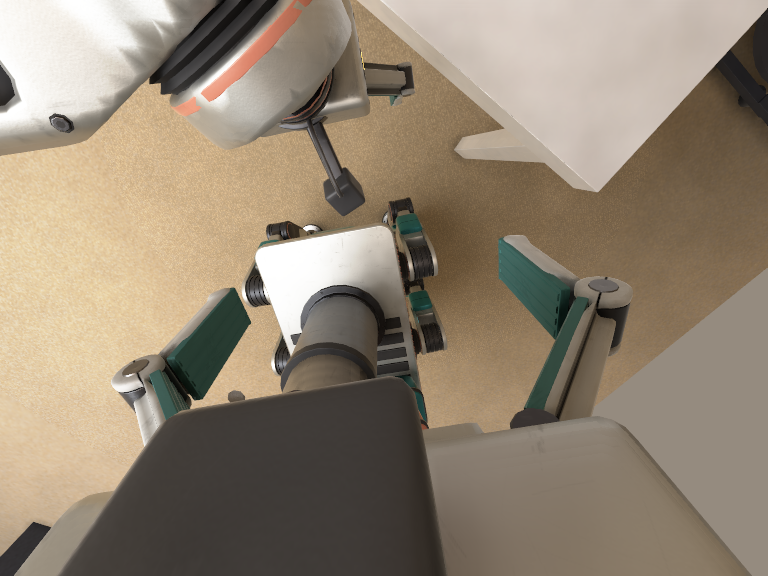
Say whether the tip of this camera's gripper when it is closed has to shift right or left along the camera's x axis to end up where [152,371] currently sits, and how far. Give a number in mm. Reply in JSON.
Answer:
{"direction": "left", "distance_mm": 77}

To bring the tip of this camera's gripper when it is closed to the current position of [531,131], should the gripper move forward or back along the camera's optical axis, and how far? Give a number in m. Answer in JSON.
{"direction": "forward", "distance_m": 0.226}

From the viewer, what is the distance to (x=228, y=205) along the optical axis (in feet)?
3.78

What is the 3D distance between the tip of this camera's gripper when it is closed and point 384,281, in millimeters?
506

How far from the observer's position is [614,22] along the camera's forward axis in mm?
354

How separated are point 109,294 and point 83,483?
131.3 cm

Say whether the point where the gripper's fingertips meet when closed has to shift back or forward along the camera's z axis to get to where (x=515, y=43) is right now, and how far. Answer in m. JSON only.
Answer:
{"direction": "forward", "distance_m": 0.189}

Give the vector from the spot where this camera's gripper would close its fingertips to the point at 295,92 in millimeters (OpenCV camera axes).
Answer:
(-24, -68, -59)

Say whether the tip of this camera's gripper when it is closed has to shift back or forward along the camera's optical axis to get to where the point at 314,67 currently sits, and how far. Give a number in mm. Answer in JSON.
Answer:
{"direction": "back", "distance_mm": 60}

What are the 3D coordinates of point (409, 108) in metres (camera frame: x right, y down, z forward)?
(0.085, -0.600, 1.031)

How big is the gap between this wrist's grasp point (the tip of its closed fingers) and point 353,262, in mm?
494

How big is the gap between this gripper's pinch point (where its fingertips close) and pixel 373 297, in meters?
0.52

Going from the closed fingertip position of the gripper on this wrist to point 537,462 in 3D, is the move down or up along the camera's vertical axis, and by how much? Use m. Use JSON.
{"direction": "down", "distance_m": 0.029}

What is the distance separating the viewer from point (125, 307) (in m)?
1.32

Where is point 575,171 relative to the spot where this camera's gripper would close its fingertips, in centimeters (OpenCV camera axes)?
(26.9, -15.4, 24.6)

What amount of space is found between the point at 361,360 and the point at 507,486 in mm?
465

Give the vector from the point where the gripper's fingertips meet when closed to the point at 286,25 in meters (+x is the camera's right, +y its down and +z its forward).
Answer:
(-0.024, -0.083, -0.071)

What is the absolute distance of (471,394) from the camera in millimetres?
1523

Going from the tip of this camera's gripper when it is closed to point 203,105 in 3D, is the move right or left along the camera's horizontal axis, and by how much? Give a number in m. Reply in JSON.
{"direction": "left", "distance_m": 0.057}

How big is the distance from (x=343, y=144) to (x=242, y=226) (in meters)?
0.49
